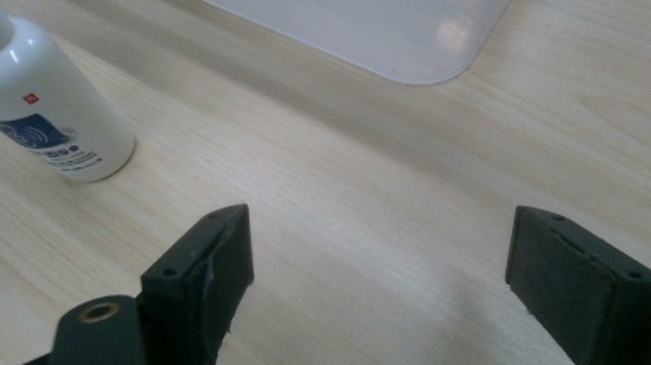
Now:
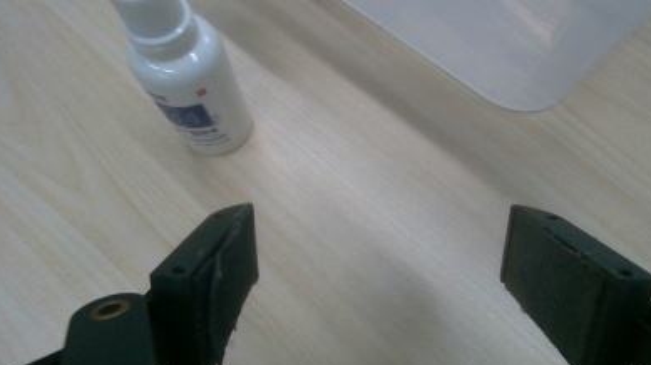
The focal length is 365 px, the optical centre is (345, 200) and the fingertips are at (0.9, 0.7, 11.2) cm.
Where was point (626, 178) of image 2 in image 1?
[549, 132]
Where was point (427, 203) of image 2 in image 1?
[334, 194]
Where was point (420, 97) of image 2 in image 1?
[317, 88]
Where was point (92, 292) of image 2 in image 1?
out of view
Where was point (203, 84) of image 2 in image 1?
[29, 88]
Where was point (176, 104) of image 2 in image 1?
[5, 117]
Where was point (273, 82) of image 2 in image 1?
[159, 99]
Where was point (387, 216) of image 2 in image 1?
[290, 216]
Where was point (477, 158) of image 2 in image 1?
[386, 138]
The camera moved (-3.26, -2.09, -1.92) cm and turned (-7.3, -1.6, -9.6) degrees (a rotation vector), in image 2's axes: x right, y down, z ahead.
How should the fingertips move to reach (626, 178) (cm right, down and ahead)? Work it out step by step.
In image 1: (549, 132)
Lens distortion: small
Corrected for the turn = (549, 132) rotated by (7.3, 1.6, 9.6) degrees = (581, 119)
Parallax in y = 119 − 178 = -59 px
Pixels from centre = 119 − 200 = -81 px
Depth = (focal length × move down − pixels from centre × move ahead) / parallax = (365 × (-2.09) − (-81) × (-1.92)) / (-59) = (-762.85 − 155.52) / (-59) = -918.37 / (-59) = 15.6 cm
Right of the camera = (x − centre x) × depth / focal length = (626 − 345) × 15.6 / 365 = 12.0 cm
Down from the camera = (y − centre y) × depth / focal length = (178 − 200) × 15.6 / 365 = -0.9 cm
From the fingertips = (right, down, depth) − fingertips = (12.0, -0.9, 15.6) − (0.9, 0.7, 11.2) = (11.1, -1.6, 4.4) cm
Between the fingers? no
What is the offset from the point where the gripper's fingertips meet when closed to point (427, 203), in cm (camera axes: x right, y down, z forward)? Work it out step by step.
In image 1: (334, 194)
Lens distortion: small
Corrected for the turn = (334, 194) rotated by (7.3, 1.6, 9.6) degrees = (349, 146)
Parallax in x = 349 − 427 = -78 px
Pixels from centre = 349 − 345 = 4 px
Depth = (focal length × move right − pixels from centre × move ahead) / parallax = (365 × (-3.26) − 4 × (-1.92)) / (-78) = (-1189.9 − (-7.68)) / (-78) = -1182.22 / (-78) = 15.2 cm
Right of the camera = (x − centre x) × depth / focal length = (427 − 345) × 15.2 / 365 = 3.4 cm
Down from the camera = (y − centre y) × depth / focal length = (203 − 200) × 15.2 / 365 = 0.1 cm
From the fingertips = (right, down, depth) − fingertips = (3.4, 0.1, 15.2) − (0.9, 0.7, 11.2) = (2.5, -0.6, 4.0) cm
Between the fingers? no
